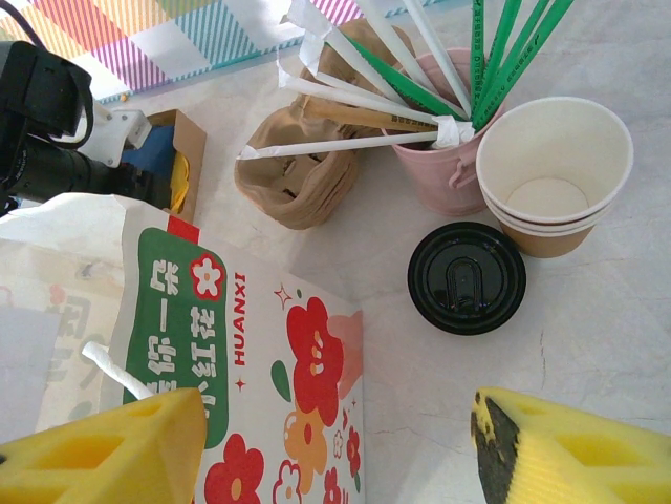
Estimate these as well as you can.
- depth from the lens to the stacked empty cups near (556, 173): 32.9 cm.
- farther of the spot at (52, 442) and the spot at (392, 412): The spot at (392, 412).
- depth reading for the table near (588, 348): 31.5 cm.
